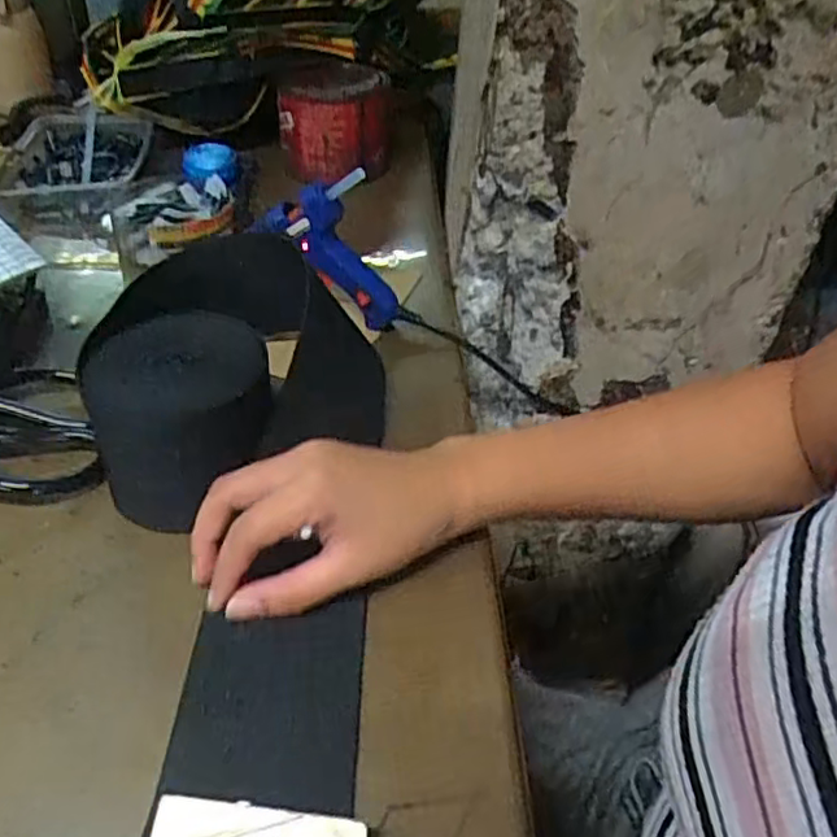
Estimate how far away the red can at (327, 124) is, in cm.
75.3
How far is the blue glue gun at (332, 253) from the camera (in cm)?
53.4
